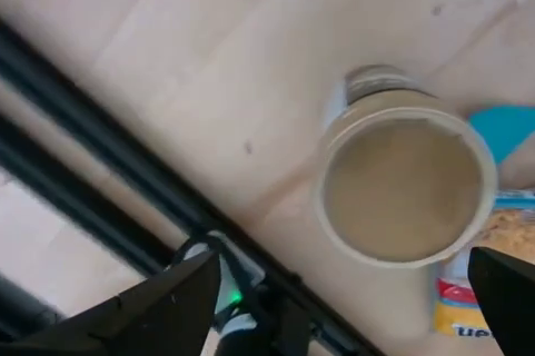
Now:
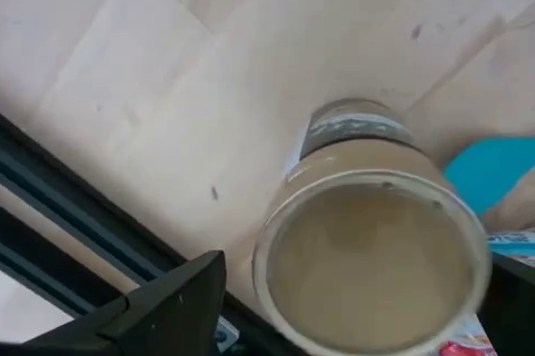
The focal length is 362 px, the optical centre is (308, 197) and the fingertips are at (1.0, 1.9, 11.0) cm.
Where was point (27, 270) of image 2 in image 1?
[80, 214]
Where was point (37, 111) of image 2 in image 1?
[92, 66]
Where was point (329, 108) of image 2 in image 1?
[361, 71]
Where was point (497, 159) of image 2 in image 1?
[504, 124]
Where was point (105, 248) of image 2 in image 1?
[153, 193]
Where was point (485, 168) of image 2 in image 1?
[492, 132]
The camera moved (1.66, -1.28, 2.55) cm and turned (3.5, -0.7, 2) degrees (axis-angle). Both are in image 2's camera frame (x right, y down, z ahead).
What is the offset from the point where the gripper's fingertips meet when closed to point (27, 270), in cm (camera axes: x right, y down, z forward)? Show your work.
Same point in image 1: (80, 214)
Lens distortion: small
Without the rotation = (80, 214) rotated by (-3.5, 0.7, -2) degrees = (86, 244)
Disparity in x = 86 - 27 = 59 px
Pixels from centre = 86 - 308 = -222 px
Depth = (focal length * move right - pixels from centre * move ahead) / disparity = (362 * 1.66 - (-222) * 2.55) / 59 = (600.92 - (-566.1)) / 59 = 1167.02 / 59 = 19.8 cm
Right of the camera: about -15.6 cm
Down from the camera: about 4.1 cm
From the fingertips = (right, down, depth) - fingertips = (-15.6, 4.1, 19.8) - (1.0, 1.9, 11.0) = (-16.6, 2.2, 8.8) cm
Is that point where the fingertips would close? no
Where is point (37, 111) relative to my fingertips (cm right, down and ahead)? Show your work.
Same point in image 1: (92, 66)
Lens distortion: small
Without the rotation = (92, 66) rotated by (-3.5, 0.7, -2) degrees = (98, 99)
Disparity in x = 98 - 37 = 61 px
Pixels from centre = 98 - 308 = -210 px
Depth = (focal length * move right - pixels from centre * move ahead) / disparity = (362 * 1.66 - (-210) * 2.55) / 61 = (600.92 - (-535.5)) / 61 = 1136.42 / 61 = 18.6 cm
Right of the camera: about -14.1 cm
Down from the camera: about -4.5 cm
From the fingertips = (right, down, depth) - fingertips = (-14.1, -4.5, 18.6) - (1.0, 1.9, 11.0) = (-15.1, -6.4, 7.6) cm
Is that point where the fingertips would close? no
